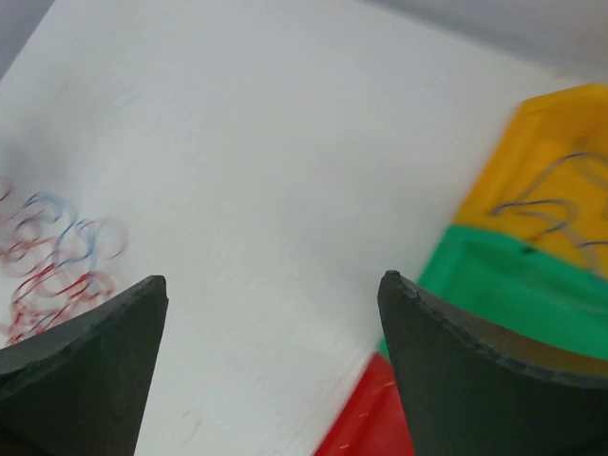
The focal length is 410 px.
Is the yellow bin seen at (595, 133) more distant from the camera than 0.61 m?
nope
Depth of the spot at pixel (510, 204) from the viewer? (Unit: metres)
0.362 m
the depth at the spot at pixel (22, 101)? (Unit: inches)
23.7 in
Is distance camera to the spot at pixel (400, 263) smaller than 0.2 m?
nope
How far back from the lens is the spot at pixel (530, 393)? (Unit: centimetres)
6.3 cm
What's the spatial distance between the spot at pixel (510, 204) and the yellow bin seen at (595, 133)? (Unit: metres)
0.079 m
